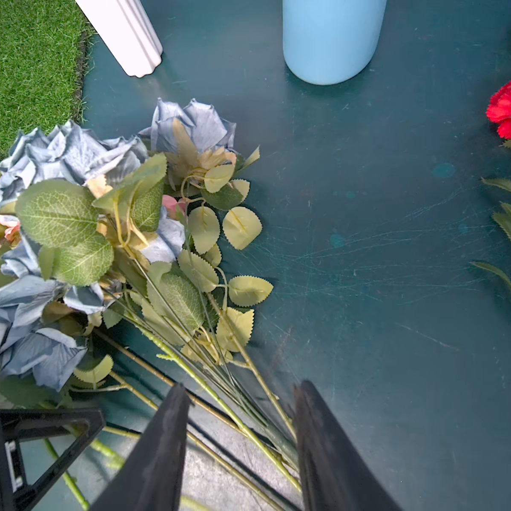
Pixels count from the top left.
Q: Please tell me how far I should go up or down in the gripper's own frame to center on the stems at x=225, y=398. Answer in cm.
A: Down: 14.2 cm.
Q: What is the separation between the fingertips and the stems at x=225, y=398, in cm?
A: About 17.8 cm.
